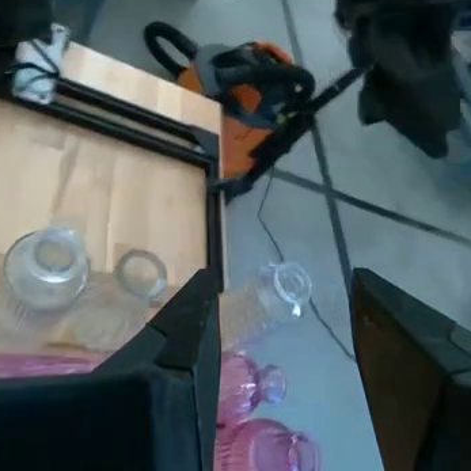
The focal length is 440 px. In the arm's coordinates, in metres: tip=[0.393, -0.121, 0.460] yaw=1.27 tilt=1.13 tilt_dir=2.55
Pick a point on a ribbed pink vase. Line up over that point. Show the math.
Ribbed pink vase: pixel (259, 445)
Where the gripper would land: below the picture
Offset right in the picture ≈ 0.126 m
Offset up in the picture ≈ 0.019 m
Picture right, in the arm's axes = (cos(yaw), sin(yaw)) = (cos(1.27), sin(1.27)) = (0.296, 0.955)
Picture up, in the arm's axes = (-sin(yaw), cos(yaw)) = (-0.955, 0.296)
Move = offset right · picture right + offset up · picture up = 0.126 · (0.296, 0.955) + 0.019 · (-0.955, 0.296) = (0.019, 0.126) m
Target = tip + move = (0.393, -0.121) + (0.019, 0.126) = (0.412, 0.005) m
Length of the move = √(0.019² + 0.126²) = 0.127 m
Already lined up (within 0.02 m)? 0.127 ≥ 0.02, so no
